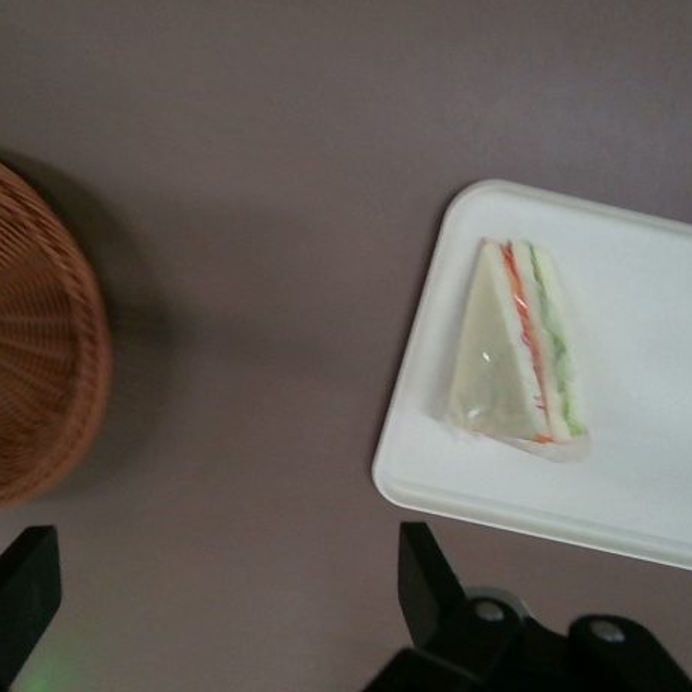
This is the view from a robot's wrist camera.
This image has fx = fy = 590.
Q: Quick check: fingertips to the sandwich, along the approach axis, how far? No need to be exact.
A: 261 millimeters
Q: How far left or right of the fingertips is the sandwich? No need to be exact.
A: 169 millimeters right
